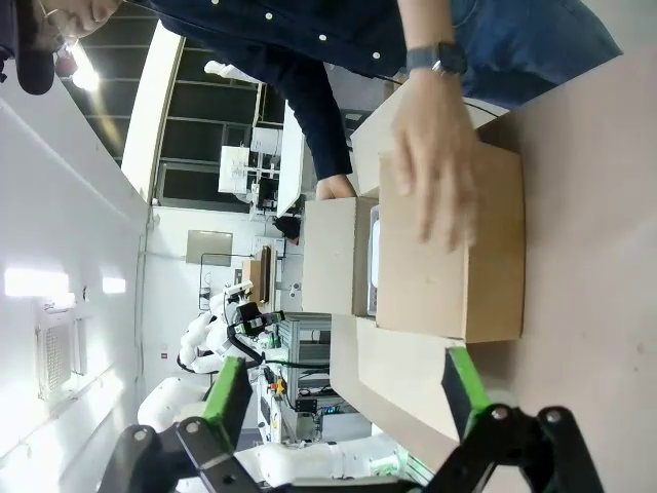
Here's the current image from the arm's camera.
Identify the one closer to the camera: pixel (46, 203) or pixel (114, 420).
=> Pixel (46, 203)
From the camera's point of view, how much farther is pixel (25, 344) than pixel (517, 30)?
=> 4.4 ft
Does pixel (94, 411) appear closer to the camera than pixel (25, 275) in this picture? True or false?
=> False
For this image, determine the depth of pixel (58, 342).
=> 7.8 ft
